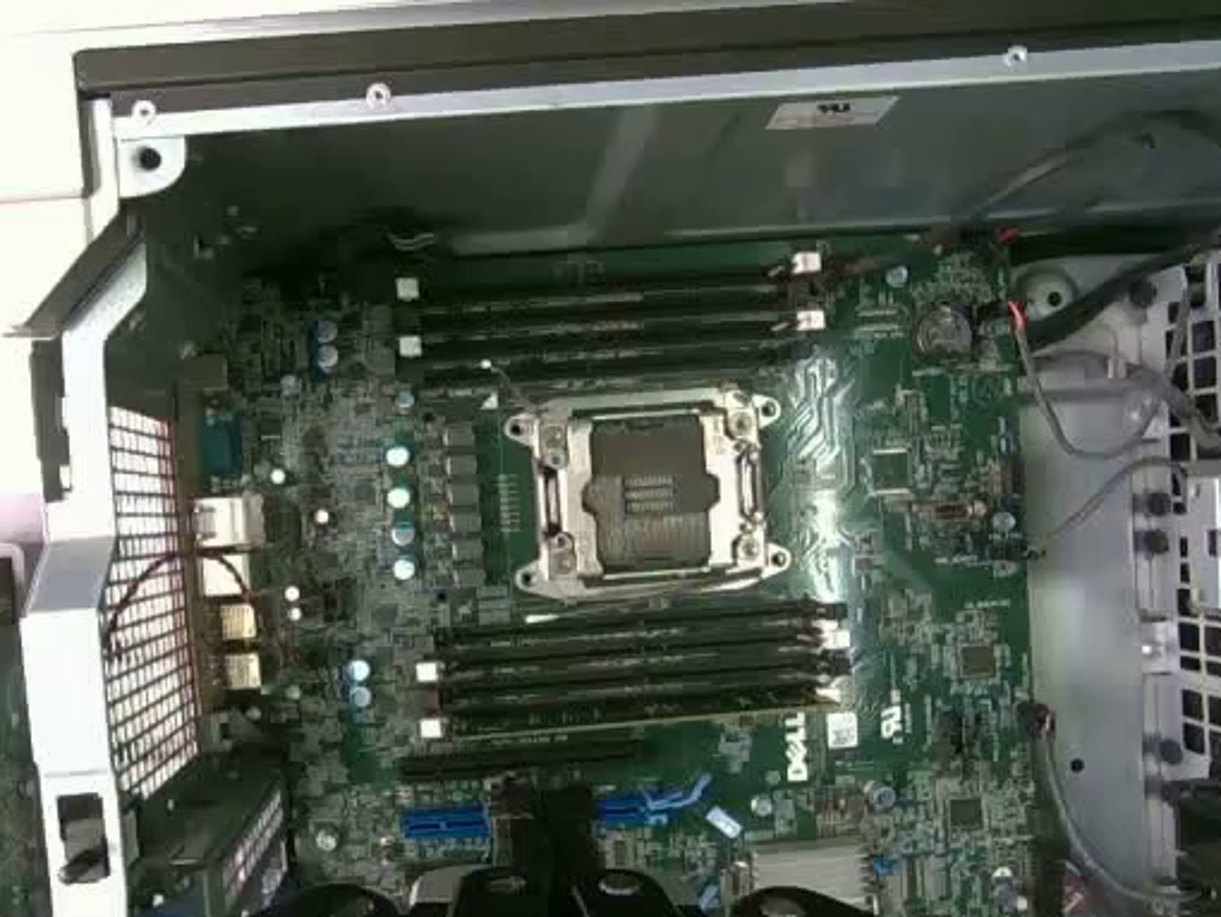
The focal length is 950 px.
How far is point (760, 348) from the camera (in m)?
0.35
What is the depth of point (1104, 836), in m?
0.37
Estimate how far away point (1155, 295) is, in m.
0.36
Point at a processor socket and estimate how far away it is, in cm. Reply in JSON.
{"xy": [647, 477], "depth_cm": 34.6}
